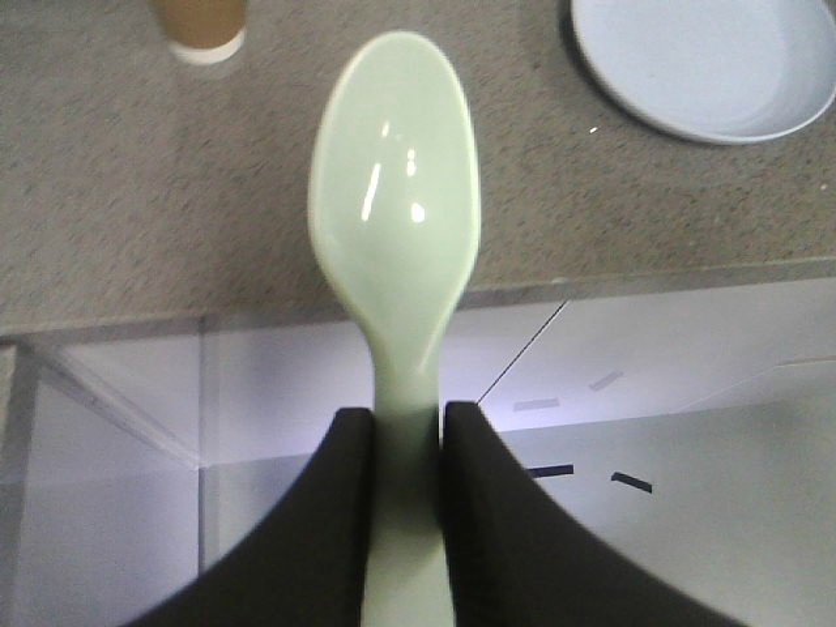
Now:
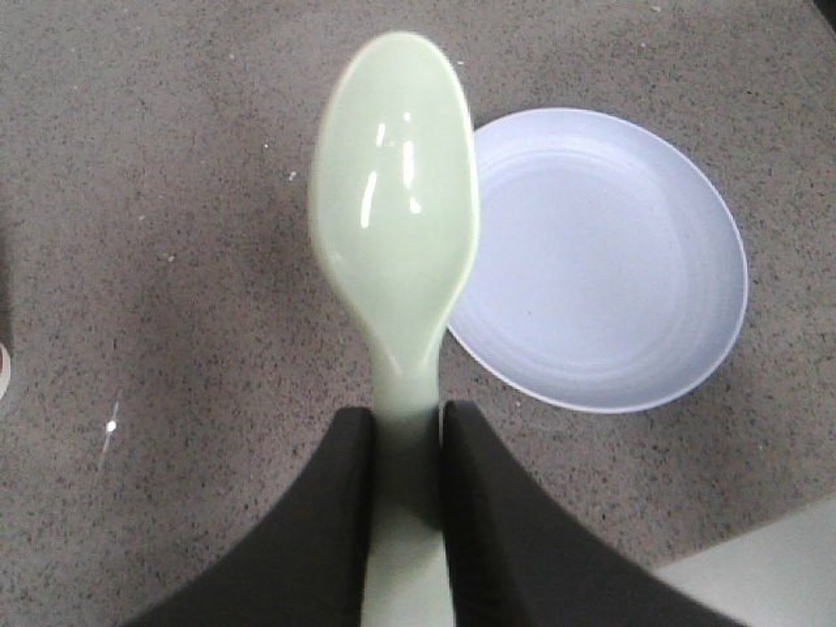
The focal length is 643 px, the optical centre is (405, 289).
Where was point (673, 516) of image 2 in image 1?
[749, 221]
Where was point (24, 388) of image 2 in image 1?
[260, 40]
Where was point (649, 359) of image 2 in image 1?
[752, 113]
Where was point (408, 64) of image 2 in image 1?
moved
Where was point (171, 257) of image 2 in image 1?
out of view
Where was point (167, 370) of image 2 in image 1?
hidden
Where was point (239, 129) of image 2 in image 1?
out of view
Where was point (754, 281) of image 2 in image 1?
out of view
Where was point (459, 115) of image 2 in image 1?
moved
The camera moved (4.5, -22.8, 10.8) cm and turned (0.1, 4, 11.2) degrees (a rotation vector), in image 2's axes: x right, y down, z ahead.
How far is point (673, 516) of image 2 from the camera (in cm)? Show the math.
Same point in image 1: (749, 221)
Lens distortion: small
Corrected for the turn = (749, 221) rotated by (-0.1, -4, -11.2) degrees = (675, 165)
Shift in y = 165 - 516 = -351 px
Pixels from centre = 165 - 289 = -124 px
Depth = (focal length * move down - pixels from centre * move ahead) / shift = (643 * (-22.8) - (-124) * 10.8) / (-351) = (-14660.4 - (-1339.2)) / (-351) = -13321.2 / (-351) = 38.0 cm
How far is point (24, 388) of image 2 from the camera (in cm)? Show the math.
Same point in image 1: (260, 40)
Lens distortion: small
Corrected for the turn = (260, 40) rotated by (-0.1, -4, -11.2) degrees = (166, 74)
Shift in y = 74 - 388 = -314 px
Pixels from centre = 74 - 289 = -215 px
Depth = (focal length * move down - pixels from centre * move ahead) / shift = (643 * (-22.8) - (-215) * 10.8) / (-314) = (-14660.4 - (-2322)) / (-314) = -12338.4 / (-314) = 39.3 cm
